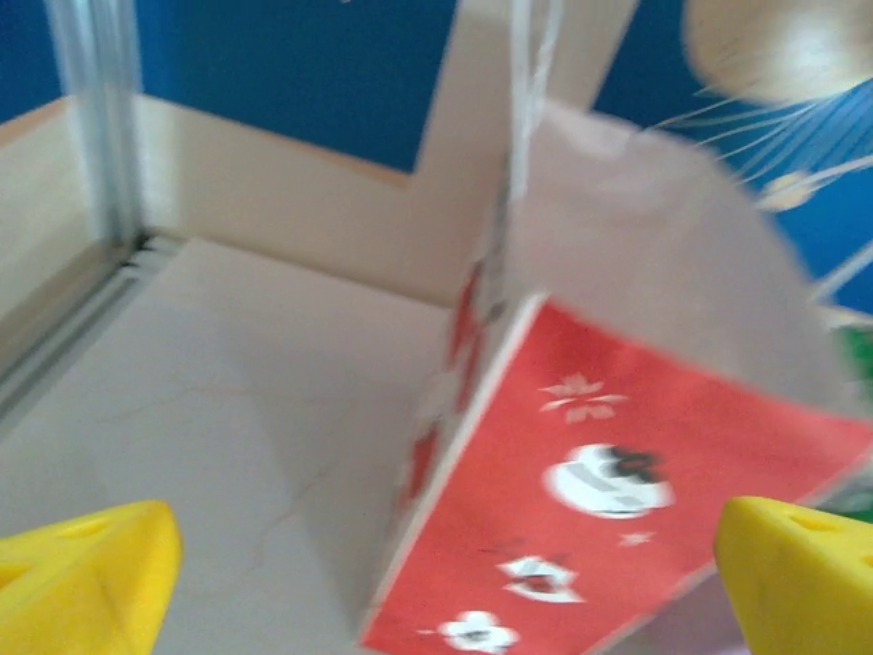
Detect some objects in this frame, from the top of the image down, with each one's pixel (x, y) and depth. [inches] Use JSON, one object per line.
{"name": "beige round object", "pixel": [760, 51], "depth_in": 15.5}
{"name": "beige round object", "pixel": [789, 191], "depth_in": 17.9}
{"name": "red paper gift bag", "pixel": [632, 352], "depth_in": 5.8}

